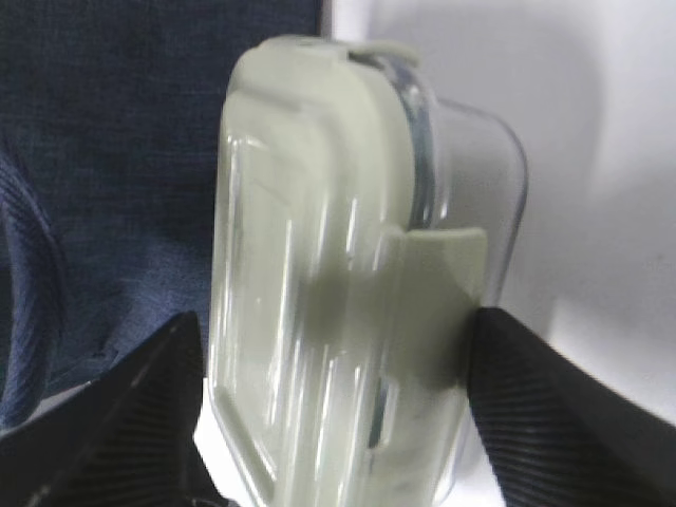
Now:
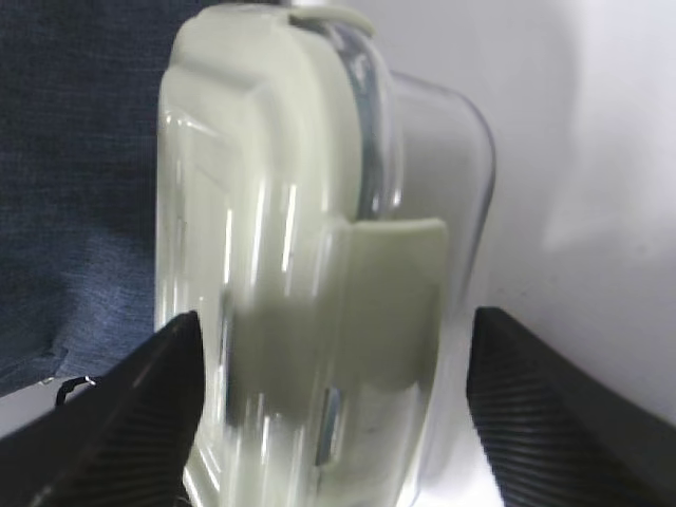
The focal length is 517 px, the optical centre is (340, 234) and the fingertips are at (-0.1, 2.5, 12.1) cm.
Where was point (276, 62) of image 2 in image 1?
[336, 92]
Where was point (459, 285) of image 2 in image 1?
[495, 288]
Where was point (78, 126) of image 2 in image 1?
[142, 144]
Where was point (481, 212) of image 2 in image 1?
[514, 222]
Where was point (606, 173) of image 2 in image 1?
[626, 186]
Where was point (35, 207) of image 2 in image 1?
[103, 218]
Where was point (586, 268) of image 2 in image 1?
[607, 272]
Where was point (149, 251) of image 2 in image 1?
[202, 258]
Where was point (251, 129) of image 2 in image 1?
[312, 151]
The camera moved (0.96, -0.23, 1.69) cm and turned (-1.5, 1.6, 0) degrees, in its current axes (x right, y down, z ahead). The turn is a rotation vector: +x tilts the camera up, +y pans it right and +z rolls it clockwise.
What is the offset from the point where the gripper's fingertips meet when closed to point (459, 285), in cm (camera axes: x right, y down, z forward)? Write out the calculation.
In image 1: (495, 288)
Lens distortion: small, but there's too little parallax to triangulate reliably
Estimated depth ≈ 14.3 cm
Right of the camera = (x - centre x) × depth / focal length = (459 - 340) × 14.3 / 517 = 3.3 cm
Down from the camera = (y - centre y) × depth / focal length = (285 - 234) × 14.3 / 517 = 1.4 cm
From the fingertips = (right, down, depth) - fingertips = (3.3, 1.4, 14.3) - (-0.1, 2.5, 12.1) = (3.4, -1.1, 2.2) cm
Would the fingertips close on that exact spot? no
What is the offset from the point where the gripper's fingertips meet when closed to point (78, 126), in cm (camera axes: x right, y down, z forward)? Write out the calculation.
In image 1: (142, 144)
Lens distortion: small
Corrected for the turn = (142, 144) rotated by (1.5, -1.6, 0) degrees = (124, 129)
Disparity in x = 124 - 78 = 46 px
Pixels from centre = 124 - 340 = -216 px
Depth = (focal length × move right - pixels from centre × move ahead) / disparity = (517 × 0.96 - (-216) × 1.69) / 46 = (496.32 - (-365.04)) / 46 = 861.36 / 46 = 18.7 cm
Right of the camera = (x - centre x) × depth / focal length = (78 - 340) × 18.7 / 517 = -9.5 cm
Down from the camera = (y - centre y) × depth / focal length = (126 - 234) × 18.7 / 517 = -3.9 cm
From the fingertips = (right, down, depth) - fingertips = (-9.5, -3.9, 18.7) - (-0.1, 2.5, 12.1) = (-9.4, -6.4, 6.6) cm
Would the fingertips close on that exact spot? no
